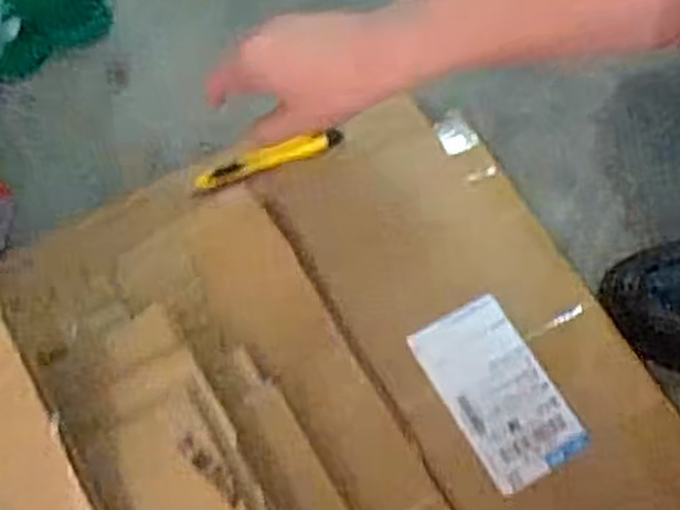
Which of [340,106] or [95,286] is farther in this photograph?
[95,286]

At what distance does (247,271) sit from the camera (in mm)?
631

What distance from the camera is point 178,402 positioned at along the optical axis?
0.512 metres

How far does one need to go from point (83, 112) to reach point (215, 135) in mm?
120

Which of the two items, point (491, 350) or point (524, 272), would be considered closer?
point (491, 350)

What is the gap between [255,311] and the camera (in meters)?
0.626

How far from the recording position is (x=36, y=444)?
0.465 metres

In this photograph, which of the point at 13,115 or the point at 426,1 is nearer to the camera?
the point at 426,1

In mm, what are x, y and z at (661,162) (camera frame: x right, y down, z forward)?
(273, -78, 732)

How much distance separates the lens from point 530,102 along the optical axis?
2.441 ft

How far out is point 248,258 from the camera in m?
0.632

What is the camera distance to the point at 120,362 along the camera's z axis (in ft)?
1.766

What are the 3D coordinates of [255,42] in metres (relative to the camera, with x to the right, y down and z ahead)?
(-0.055, -0.139, 0.570)

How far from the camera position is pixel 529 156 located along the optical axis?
736 millimetres

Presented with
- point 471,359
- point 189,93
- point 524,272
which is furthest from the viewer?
point 189,93

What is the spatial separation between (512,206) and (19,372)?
0.421m

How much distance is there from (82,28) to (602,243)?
0.479 meters

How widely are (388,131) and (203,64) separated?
0.641ft

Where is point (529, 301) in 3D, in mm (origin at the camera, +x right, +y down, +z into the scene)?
(156, 39, 711)

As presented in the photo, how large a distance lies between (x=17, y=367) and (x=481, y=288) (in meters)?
0.380

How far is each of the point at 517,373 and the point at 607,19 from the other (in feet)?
0.840

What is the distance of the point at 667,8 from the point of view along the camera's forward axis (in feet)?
1.568

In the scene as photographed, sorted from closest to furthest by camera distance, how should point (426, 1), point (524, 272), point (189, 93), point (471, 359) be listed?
point (426, 1) < point (471, 359) < point (524, 272) < point (189, 93)
